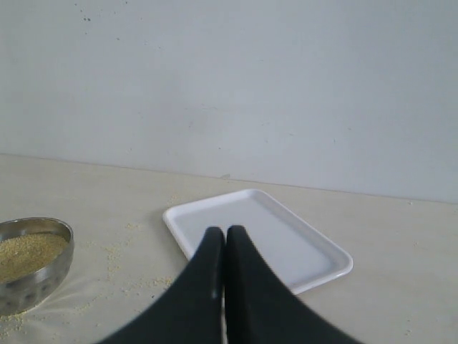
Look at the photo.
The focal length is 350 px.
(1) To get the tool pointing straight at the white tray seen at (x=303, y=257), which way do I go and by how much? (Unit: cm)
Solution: right 10.8; down 22.7
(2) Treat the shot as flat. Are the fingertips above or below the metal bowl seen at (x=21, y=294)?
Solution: above
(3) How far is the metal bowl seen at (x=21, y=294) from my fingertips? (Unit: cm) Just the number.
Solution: 34.2
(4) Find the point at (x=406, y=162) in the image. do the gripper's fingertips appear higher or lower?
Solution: lower
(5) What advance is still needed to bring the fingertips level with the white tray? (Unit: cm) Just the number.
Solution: 30.5
